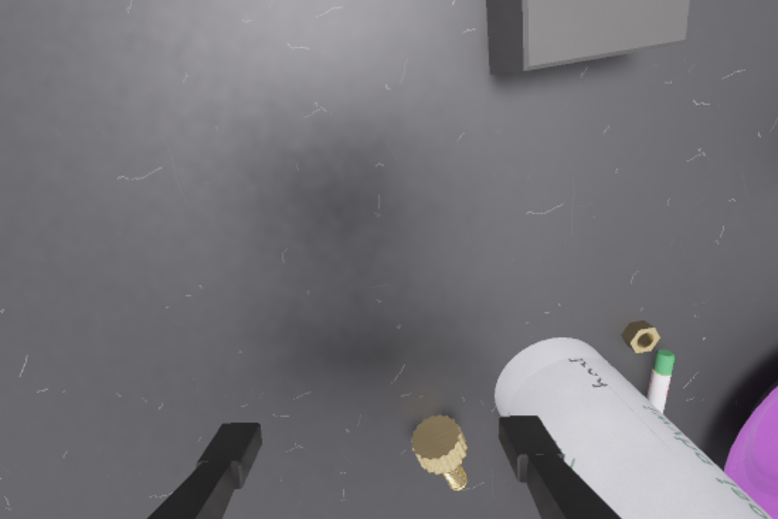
Input: Determine the left-right offset of the nut from the fingertips. Answer in millimetres. Answer in a sentence.
Output: Measured sideways from the fingers, the position of the nut is 126 mm to the right.
Input: How far are the pincers' tips from the bolt? Answer in millimetres. Answer in a sentence.
Output: Right now, the bolt is 84 mm from the gripper tips.
Input: What's the approach-axis offset to the bottle from the fingertips? Answer in millimetres. Answer in a sentence.
Output: Along where the gripper points, the separation between its tips and the bottle is 12 mm.
